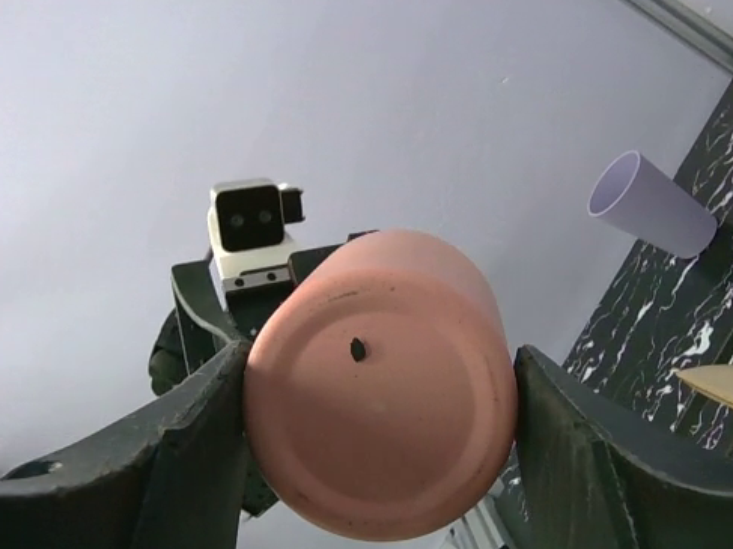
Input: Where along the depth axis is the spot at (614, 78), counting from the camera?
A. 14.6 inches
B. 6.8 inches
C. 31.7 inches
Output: C. 31.7 inches
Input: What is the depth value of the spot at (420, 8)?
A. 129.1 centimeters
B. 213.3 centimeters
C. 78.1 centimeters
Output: C. 78.1 centimeters
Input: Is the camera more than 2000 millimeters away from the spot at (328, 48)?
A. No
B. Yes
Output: A. No
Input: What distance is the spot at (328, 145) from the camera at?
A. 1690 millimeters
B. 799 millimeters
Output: B. 799 millimeters
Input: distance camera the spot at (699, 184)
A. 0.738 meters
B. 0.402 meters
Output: A. 0.738 meters
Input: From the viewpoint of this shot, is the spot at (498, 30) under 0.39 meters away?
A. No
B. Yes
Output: A. No
